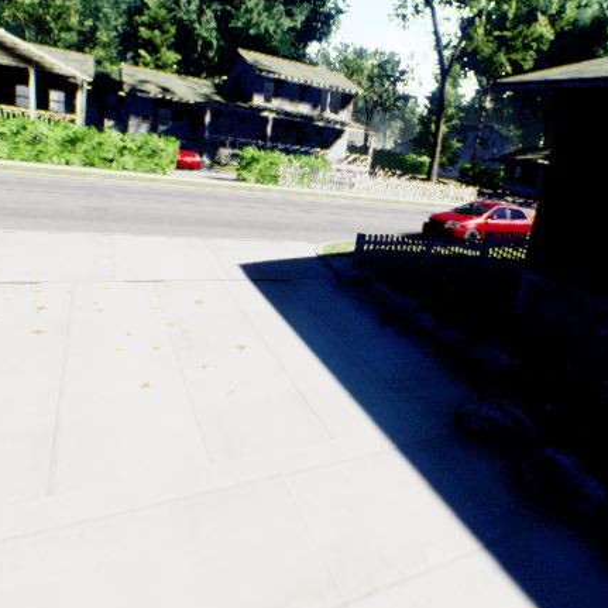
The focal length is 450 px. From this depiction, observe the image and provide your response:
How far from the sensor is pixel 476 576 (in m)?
3.61

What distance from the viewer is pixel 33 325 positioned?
6524 millimetres

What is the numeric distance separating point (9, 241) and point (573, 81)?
35.4ft

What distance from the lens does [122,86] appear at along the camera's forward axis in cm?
4345

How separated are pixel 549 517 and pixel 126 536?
3.57m

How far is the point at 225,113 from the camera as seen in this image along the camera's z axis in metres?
39.0

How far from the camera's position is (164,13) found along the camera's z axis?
154ft

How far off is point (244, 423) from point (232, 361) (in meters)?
1.33

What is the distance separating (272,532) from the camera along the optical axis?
381cm

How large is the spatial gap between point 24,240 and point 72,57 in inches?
1292

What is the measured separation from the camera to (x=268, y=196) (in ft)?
70.1

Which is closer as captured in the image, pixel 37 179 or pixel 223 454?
pixel 223 454

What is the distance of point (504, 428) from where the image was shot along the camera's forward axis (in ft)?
16.6

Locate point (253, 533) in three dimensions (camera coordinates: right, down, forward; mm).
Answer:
(-366, 1731, 3781)

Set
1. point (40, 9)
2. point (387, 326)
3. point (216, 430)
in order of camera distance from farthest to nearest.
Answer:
point (40, 9) → point (387, 326) → point (216, 430)

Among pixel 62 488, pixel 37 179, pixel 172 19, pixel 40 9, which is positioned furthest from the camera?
pixel 40 9

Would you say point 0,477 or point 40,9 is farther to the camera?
point 40,9

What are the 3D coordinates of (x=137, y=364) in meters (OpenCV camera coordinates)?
(-2.01, 0.70, 5.88)

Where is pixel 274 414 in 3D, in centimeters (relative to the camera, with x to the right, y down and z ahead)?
(-30, 118, 524)

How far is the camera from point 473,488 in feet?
14.6

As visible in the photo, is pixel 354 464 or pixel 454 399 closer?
pixel 354 464

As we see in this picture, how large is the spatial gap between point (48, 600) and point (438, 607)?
2.52m

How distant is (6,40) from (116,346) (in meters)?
29.5
